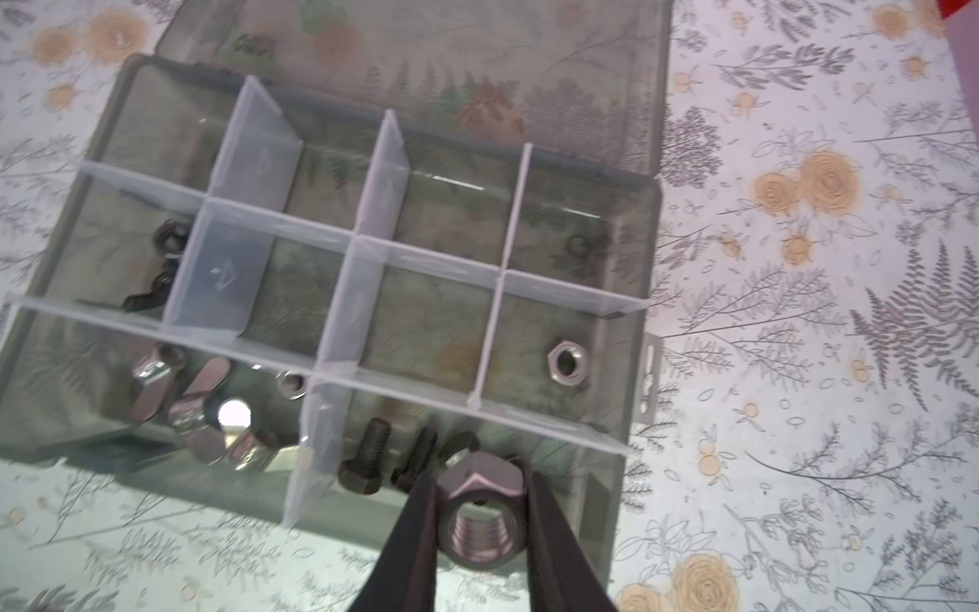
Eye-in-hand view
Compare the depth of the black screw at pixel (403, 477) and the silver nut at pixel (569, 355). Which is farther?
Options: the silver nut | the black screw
the silver nut
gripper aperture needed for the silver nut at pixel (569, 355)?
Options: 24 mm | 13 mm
24 mm
